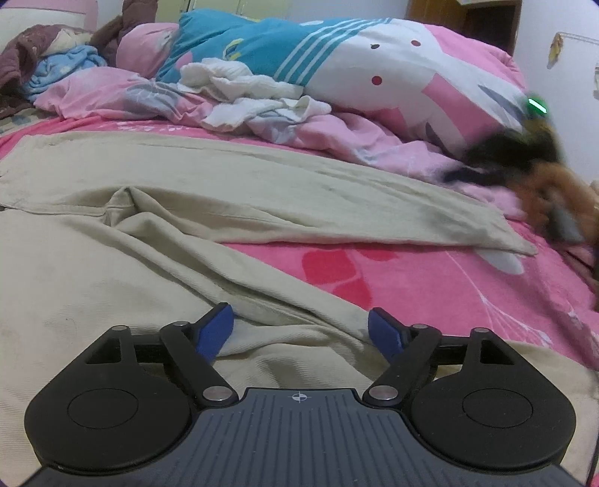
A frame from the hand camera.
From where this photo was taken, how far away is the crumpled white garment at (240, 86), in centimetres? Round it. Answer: 48 cm
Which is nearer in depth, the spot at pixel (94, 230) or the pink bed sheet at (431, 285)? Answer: the spot at pixel (94, 230)
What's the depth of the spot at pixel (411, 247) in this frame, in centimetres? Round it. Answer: 28 cm
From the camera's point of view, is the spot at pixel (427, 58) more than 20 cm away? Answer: yep
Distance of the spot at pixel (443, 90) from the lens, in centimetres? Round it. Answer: 45 cm
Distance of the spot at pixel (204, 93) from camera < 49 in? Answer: yep
